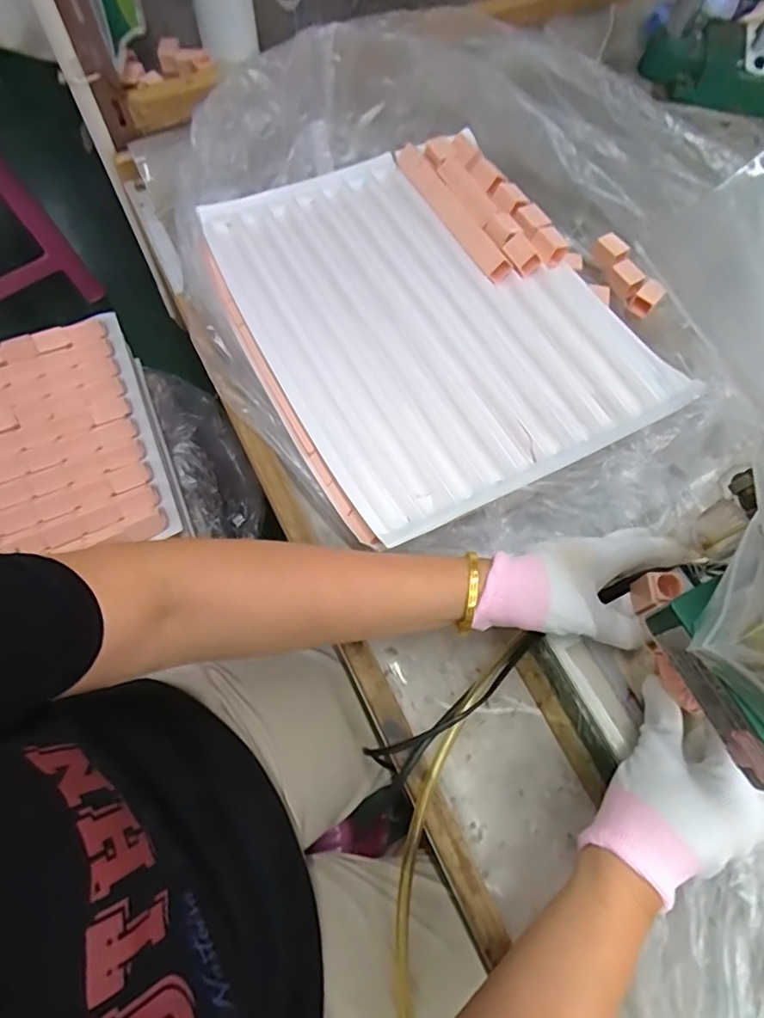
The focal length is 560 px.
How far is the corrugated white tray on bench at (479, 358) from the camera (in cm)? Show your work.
Edge pixels: (361, 162), (528, 486)
Real size ≈ 33.8 cm
Size in pixels = √((528 - 361)² + (486 - 162)²) = 365 px
Distance from the camera = focal length × real size / size in pixels = 560 × 33.8 / 365 = 51.9 cm
